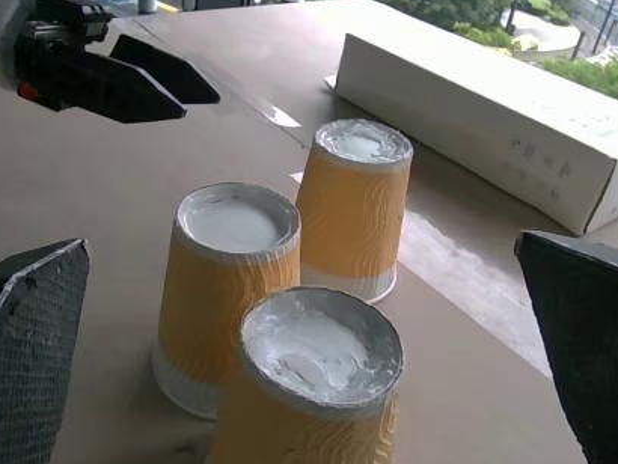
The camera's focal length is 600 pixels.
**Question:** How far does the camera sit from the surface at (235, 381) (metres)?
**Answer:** 0.203

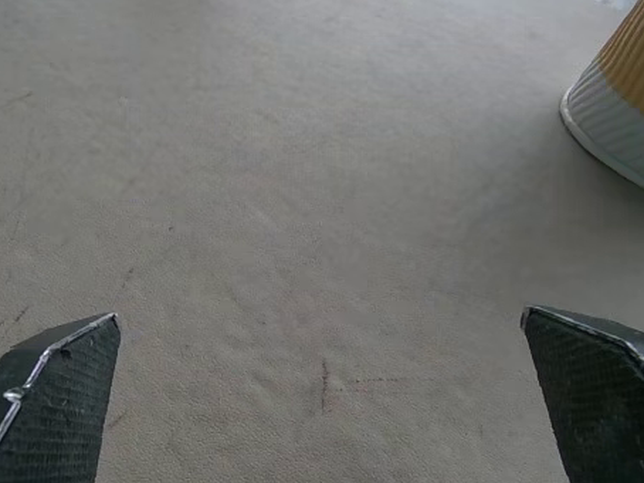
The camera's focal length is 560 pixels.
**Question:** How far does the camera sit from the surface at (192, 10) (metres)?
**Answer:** 0.232

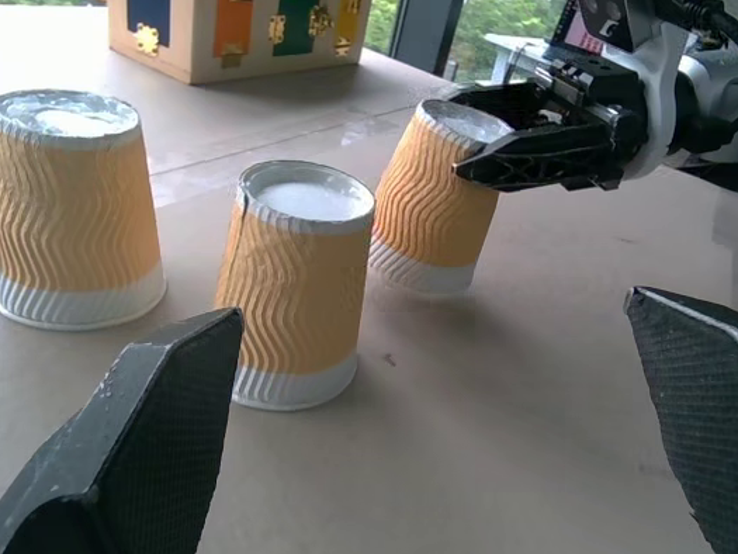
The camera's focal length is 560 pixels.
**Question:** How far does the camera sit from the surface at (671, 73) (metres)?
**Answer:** 0.276

